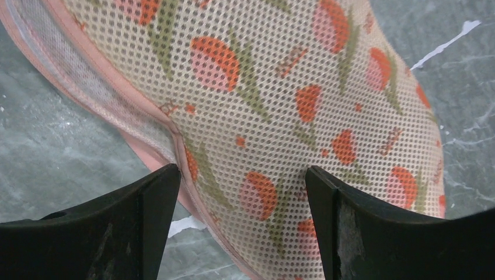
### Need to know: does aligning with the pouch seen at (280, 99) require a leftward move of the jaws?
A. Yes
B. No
B

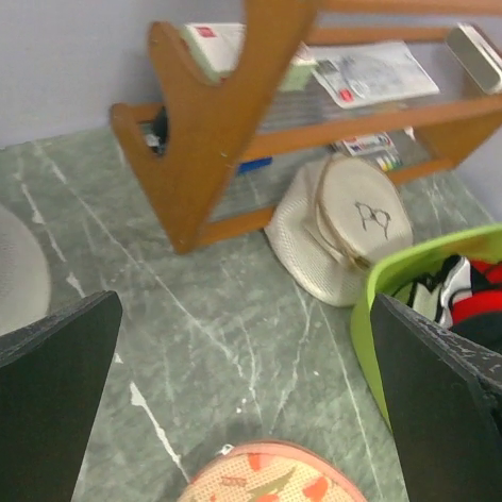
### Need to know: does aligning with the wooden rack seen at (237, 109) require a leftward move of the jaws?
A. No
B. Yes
B

